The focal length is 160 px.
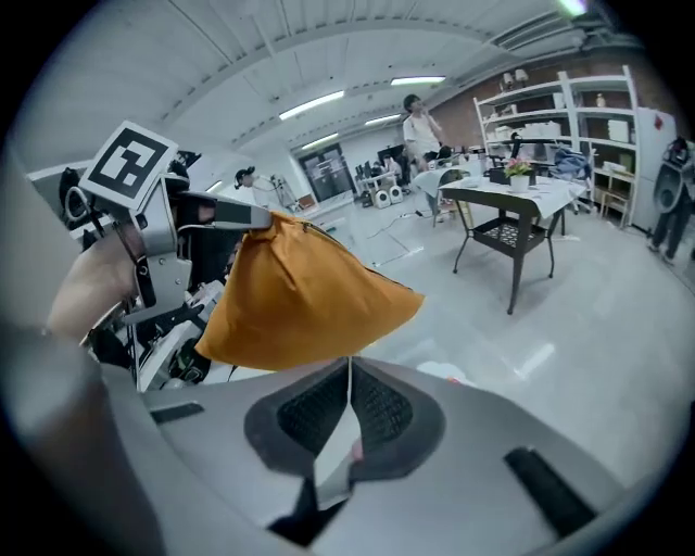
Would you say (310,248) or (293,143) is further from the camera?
(293,143)

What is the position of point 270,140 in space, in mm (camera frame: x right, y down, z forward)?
(-2224, -3756, 3457)

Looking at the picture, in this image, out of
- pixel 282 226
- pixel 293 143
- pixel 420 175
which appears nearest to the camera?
pixel 282 226

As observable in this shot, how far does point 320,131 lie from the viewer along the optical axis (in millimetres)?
4225

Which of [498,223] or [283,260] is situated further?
[498,223]

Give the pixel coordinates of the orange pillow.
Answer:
(299,294)

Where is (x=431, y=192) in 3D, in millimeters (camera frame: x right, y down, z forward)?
(841, -895, 1525)

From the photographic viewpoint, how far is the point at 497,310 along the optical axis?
0.795 m

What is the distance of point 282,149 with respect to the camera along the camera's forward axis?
375.4 centimetres

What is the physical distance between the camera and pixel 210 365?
1.027 m

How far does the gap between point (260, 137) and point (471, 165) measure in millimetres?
4399

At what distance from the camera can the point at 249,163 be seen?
362.1cm

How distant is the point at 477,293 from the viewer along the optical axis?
3.131 ft

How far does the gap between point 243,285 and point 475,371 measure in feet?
3.101

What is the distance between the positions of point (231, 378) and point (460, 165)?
262.1 cm

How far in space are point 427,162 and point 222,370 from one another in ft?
9.415

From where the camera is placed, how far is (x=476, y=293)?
959mm

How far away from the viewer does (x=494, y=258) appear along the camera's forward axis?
3.692ft
